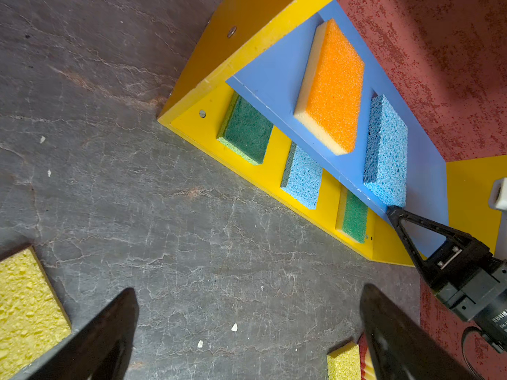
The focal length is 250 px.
What move in the plane normal to the approach direction makes the tool tip face the orange sponge near [326, 111] head-on?
A) right by 7 centimetres / down by 2 centimetres
B) left by 7 centimetres / up by 2 centimetres
C) right by 7 centimetres / up by 2 centimetres
D) left by 7 centimetres / down by 2 centimetres
C) right by 7 centimetres / up by 2 centimetres
How far sideways must you move the gripper to be aligned with the yellow sponge near [343, 359]?
A) left by 16 centimetres
B) right by 16 centimetres
B) right by 16 centimetres
In the photo, does the shelved blue sponge near [387, 142] appear to the left of the hand?
A) Yes
B) No
B) No
up or down in the cam view to aim at the yellow sponge near [343, 359]
A) down
B) up
A) down
Is the gripper pointing at the green sponge near [245, 129] tightly enough, meaning within 1 centimetre?
A) Yes
B) No
B) No
How far must you still advance to be level with the yellow sponge near [343, 359]?
A) 36 centimetres
B) 17 centimetres
B) 17 centimetres
Along the gripper's pointing direction, how far is the fingertip plane from the shelved blue sponge near [387, 142]?
A) 32 centimetres
B) 15 centimetres
C) 22 centimetres
D) 46 centimetres
C) 22 centimetres
